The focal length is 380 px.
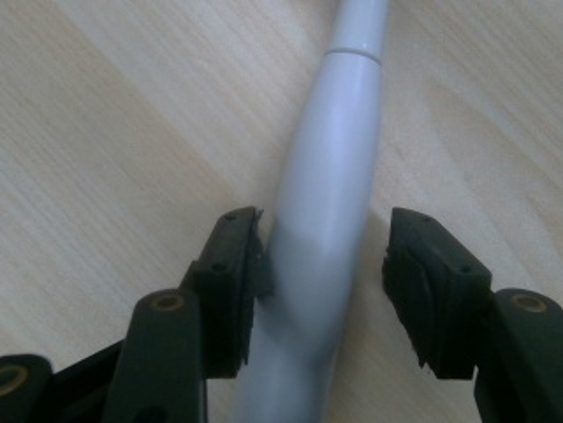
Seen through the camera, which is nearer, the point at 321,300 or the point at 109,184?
the point at 321,300

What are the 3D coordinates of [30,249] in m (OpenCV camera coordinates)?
(-0.081, 0.012, 0.124)

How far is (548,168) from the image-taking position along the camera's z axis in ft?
0.394

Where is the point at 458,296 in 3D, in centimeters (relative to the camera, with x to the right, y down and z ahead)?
(3.2, 1.5, 6.8)

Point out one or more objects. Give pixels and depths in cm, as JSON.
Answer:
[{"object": "long pale grey handle", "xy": [324, 185], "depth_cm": 10.4}]

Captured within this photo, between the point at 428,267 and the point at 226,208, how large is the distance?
67mm

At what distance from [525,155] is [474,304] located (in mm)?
76

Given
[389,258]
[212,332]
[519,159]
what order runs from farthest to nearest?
[519,159] → [389,258] → [212,332]

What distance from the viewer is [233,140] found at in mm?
122

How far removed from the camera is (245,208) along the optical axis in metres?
0.104

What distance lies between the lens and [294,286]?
8.9 cm

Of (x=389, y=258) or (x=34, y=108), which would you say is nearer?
(x=389, y=258)

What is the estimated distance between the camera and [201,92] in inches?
4.81

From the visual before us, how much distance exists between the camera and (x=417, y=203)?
12.1 cm

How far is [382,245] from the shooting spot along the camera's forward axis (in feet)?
0.399

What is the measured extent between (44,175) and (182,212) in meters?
0.046

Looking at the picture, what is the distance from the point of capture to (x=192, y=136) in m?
0.122

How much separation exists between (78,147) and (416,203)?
0.110 meters
